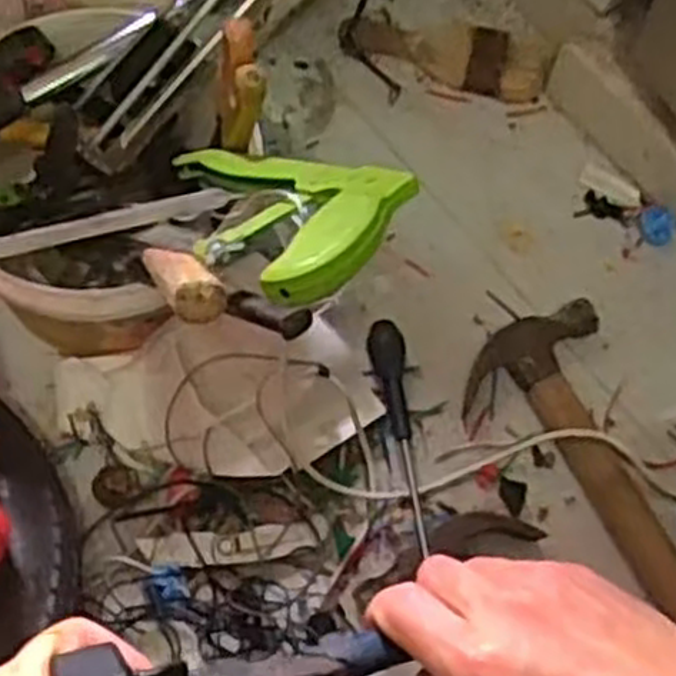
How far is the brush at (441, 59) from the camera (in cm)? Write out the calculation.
Opposite edges: (353, 28), (548, 77)
Real size across the line of sight ≈ 17.6 cm
Size in pixels = √((548 − 353)² + (77 − 28)²) = 201 px
Focal length ≈ 1020 px
Depth = focal length × real size ÷ size in pixels = 1020 × 17.6 ÷ 201 = 89.3 cm
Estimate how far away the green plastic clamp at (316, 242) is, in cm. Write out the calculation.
Opposite edges: (173, 162), (418, 190)
Real size across the line of sight ≈ 14.8 cm
Size in pixels = √((418 − 173)² + (190 − 162)²) = 247 px
Depth = focal length × real size ÷ size in pixels = 1020 × 14.8 ÷ 247 = 61.1 cm
